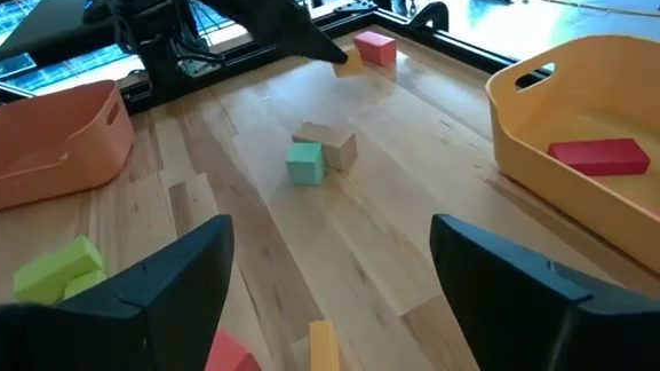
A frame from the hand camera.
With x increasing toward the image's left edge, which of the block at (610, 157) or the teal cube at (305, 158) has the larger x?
The teal cube.
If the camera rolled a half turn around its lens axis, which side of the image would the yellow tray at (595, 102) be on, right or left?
Left.
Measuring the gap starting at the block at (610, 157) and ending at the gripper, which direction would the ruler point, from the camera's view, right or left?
Left.
